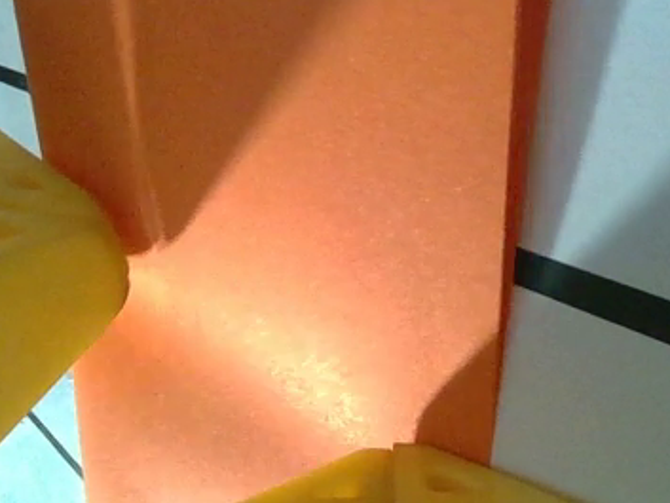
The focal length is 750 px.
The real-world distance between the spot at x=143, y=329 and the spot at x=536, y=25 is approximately 9.5 centimetres.
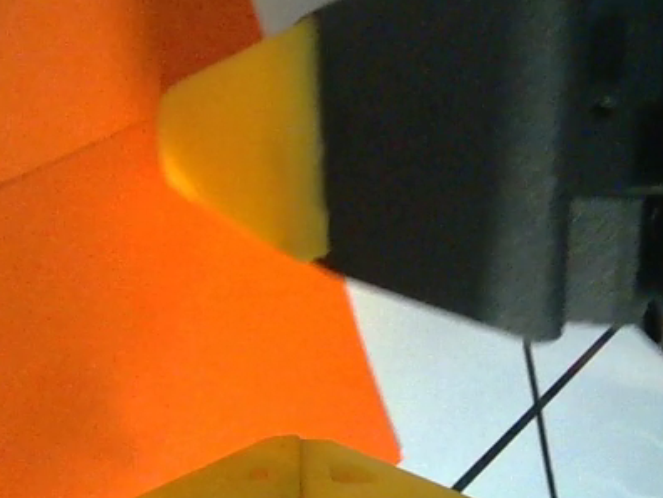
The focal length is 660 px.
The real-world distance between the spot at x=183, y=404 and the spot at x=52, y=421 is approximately 2.5 centimetres.
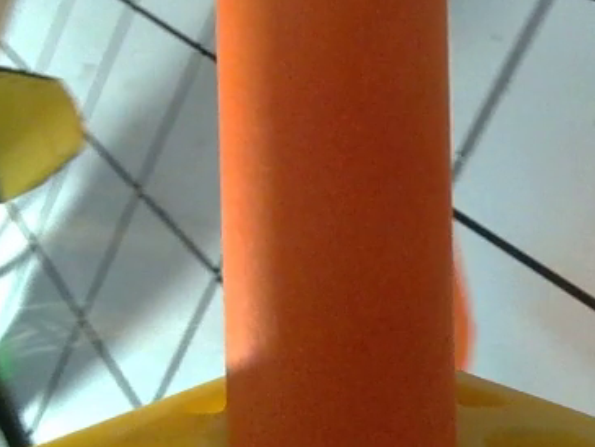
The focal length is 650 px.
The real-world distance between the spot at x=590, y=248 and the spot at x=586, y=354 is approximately 3.7 centimetres.
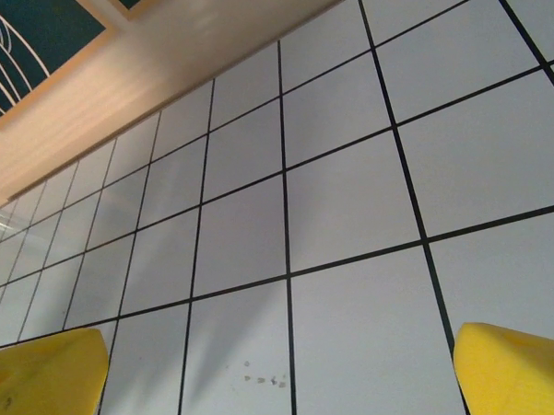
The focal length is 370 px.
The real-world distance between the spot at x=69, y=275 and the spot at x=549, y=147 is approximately 50.1 centimetres.
